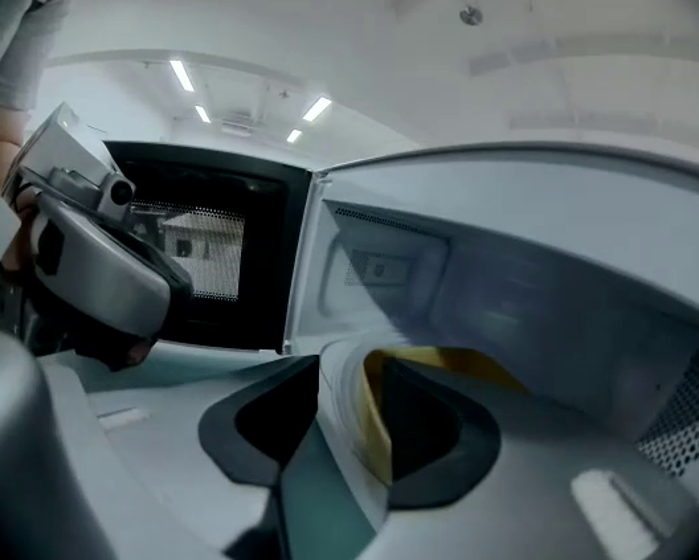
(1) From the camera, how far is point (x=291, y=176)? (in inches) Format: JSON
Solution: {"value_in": 8}
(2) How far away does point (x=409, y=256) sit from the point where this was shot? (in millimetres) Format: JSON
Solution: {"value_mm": 324}
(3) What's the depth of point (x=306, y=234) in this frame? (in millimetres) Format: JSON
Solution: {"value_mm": 241}
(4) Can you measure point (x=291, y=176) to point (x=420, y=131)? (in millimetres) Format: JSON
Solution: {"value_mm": 3028}
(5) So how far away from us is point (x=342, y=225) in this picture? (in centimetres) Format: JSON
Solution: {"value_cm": 25}
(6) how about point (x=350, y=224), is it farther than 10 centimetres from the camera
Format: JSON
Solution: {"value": true}
